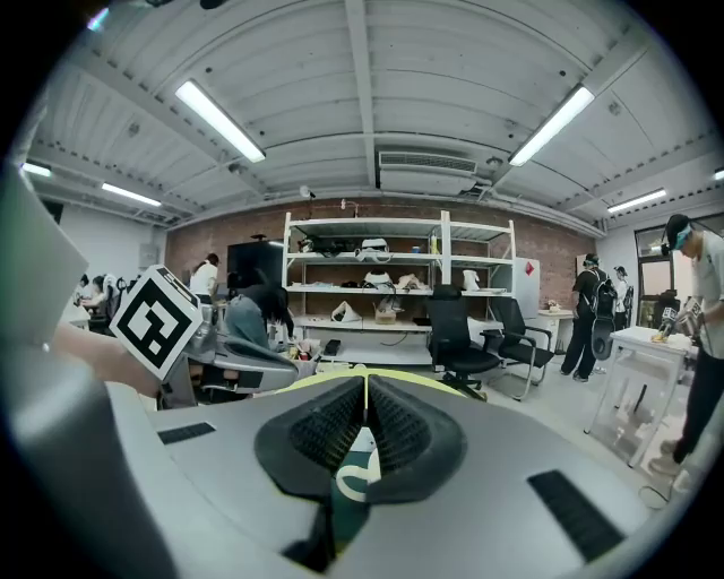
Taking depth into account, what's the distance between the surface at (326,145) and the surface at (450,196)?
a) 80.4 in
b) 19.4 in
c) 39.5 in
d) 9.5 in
a
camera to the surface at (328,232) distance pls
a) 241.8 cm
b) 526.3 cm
a
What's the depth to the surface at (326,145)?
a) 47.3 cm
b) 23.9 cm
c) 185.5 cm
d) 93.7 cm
c
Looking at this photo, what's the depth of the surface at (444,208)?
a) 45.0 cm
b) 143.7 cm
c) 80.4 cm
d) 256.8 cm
d
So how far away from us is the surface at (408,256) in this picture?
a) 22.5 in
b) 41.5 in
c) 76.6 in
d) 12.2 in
c
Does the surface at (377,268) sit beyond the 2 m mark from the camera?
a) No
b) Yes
b
